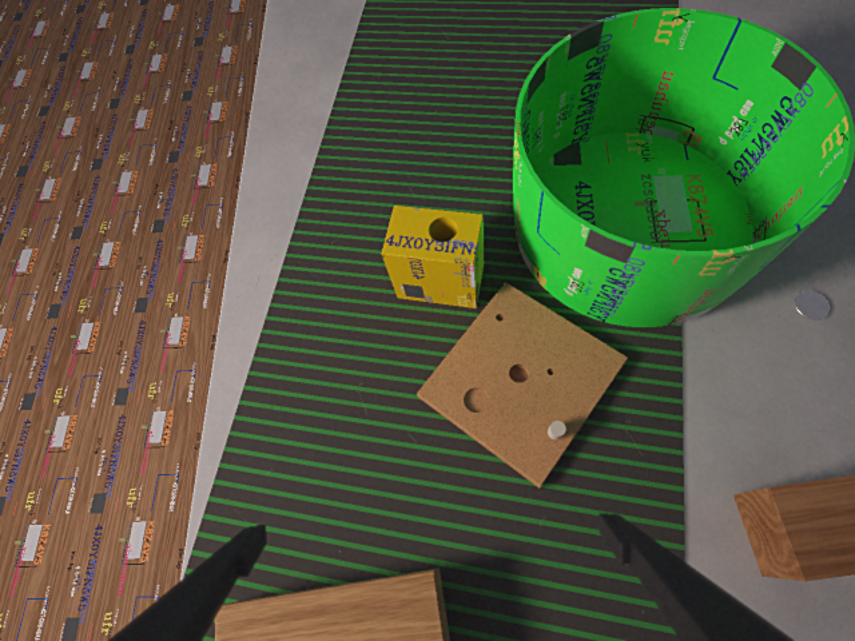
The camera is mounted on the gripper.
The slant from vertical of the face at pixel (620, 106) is 4°.
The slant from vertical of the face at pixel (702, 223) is 90°.
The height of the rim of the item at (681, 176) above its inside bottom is 10.8 cm.
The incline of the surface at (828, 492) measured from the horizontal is 0°.
